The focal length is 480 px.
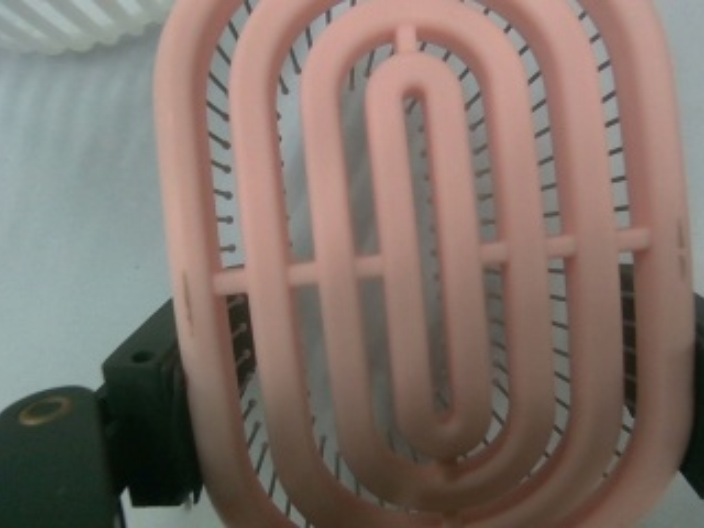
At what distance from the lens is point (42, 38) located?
0.113 meters

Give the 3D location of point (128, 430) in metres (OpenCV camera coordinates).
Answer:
(-0.030, 0.023, 0.067)

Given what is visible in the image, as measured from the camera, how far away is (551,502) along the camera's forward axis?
0.065 metres

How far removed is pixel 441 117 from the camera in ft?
0.211

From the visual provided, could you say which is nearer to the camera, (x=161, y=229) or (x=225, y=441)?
(x=225, y=441)

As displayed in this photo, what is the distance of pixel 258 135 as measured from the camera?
0.062m

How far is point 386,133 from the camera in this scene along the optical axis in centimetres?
6.6

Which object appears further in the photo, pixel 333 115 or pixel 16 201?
pixel 16 201

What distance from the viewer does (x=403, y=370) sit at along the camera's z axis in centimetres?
6.4

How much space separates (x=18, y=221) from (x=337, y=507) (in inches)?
4.24

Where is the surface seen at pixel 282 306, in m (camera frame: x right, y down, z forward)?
(-0.009, 0.006, 0.062)

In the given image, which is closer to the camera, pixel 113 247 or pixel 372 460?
pixel 372 460

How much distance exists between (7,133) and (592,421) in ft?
0.473

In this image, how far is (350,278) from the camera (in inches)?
2.51

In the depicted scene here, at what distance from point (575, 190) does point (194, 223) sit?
0.165 ft

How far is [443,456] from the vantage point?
0.213 feet

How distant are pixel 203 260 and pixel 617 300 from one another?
0.055 m
